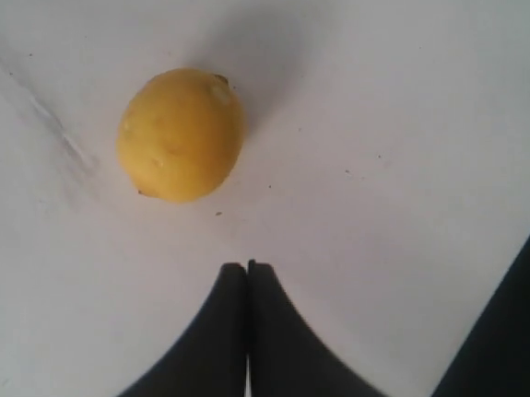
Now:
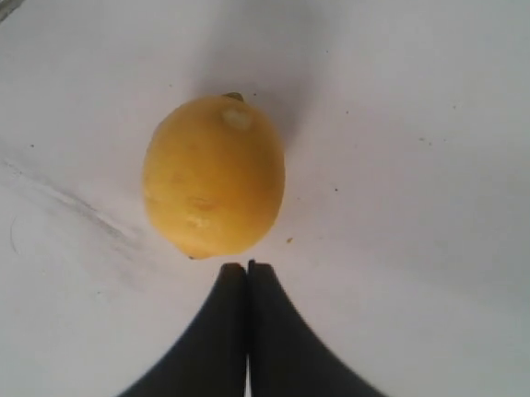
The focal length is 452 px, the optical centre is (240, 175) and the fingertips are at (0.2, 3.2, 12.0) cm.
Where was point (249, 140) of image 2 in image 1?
[225, 113]
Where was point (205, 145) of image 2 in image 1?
[190, 104]
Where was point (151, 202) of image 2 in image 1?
[128, 133]
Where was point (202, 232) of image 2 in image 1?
[160, 171]
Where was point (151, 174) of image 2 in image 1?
[136, 111]
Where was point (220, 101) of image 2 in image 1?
[211, 77]
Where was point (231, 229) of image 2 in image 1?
[185, 177]
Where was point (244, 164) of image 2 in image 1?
[215, 130]
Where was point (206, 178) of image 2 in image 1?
[182, 129]
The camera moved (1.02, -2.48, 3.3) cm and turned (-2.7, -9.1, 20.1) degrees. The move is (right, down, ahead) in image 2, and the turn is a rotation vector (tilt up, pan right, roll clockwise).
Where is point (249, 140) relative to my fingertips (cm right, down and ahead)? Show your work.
Match in image 1: (225, 113)
Lens distortion: small
Without the rotation = (225, 113) rotated by (2.7, 9.1, -20.1) degrees = (271, 88)
Disparity in y = 88 - 140 = -52 px
Pixels from centre = 88 - 175 = -87 px
Depth = (focal length * move down - pixels from centre * move ahead) / disparity = (452 * (-2.48) - (-87) * 3.3) / (-52) = (-1120.96 - (-287.1)) / (-52) = -833.86 / (-52) = 16.0 cm
Right of the camera = (x - centre x) * depth / focal length = (249 - 240) * 16.0 / 452 = 0.3 cm
Down from the camera = (y - centre y) * depth / focal length = (140 - 175) * 16.0 / 452 = -1.2 cm
Offset = (right, down, depth) - fingertips = (0.3, -1.2, 16.0) - (0.2, 3.2, 12.0) = (0.1, -4.4, 4.0) cm
If I closed now, would that point be between the fingertips? no
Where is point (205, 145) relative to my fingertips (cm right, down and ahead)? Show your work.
Match in image 1: (190, 104)
Lens distortion: small
Without the rotation = (190, 104) rotated by (2.7, 9.1, -20.1) degrees = (235, 92)
Disparity in y = 92 - 145 = -53 px
Pixels from centre = 92 - 175 = -83 px
Depth = (focal length * move down - pixels from centre * move ahead) / disparity = (452 * (-2.48) - (-83) * 3.3) / (-53) = (-1120.96 - (-273.9)) / (-53) = -847.06 / (-53) = 16.0 cm
Right of the camera = (x - centre x) * depth / focal length = (205 - 240) * 16.0 / 452 = -1.2 cm
Down from the camera = (y - centre y) * depth / focal length = (145 - 175) * 16.0 / 452 = -1.1 cm
Offset = (right, down, depth) - fingertips = (-1.2, -1.1, 16.0) - (0.2, 3.2, 12.0) = (-1.4, -4.3, 4.0) cm
If I closed now, would that point be between the fingertips? no
